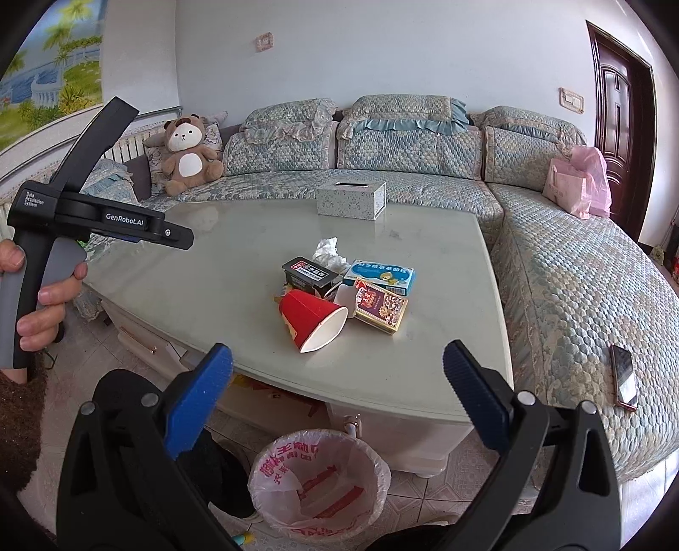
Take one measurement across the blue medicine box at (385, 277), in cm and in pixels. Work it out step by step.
True span ≈ 11.2 cm
Edge pixels: (348, 270), (413, 283)
Span in pixels = √((413 - 348)² + (283 - 270)²) = 66 px
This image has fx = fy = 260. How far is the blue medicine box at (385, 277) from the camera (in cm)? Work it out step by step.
Depth = focal length × true span / span in pixels = 260 × 11.2 / 66 = 44.1 cm
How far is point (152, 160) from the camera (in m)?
1.702
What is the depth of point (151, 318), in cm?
42.9
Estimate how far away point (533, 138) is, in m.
1.092
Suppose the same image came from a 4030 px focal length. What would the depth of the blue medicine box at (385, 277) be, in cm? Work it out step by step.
Depth = focal length × true span / span in pixels = 4030 × 11.2 / 66 = 683.9 cm
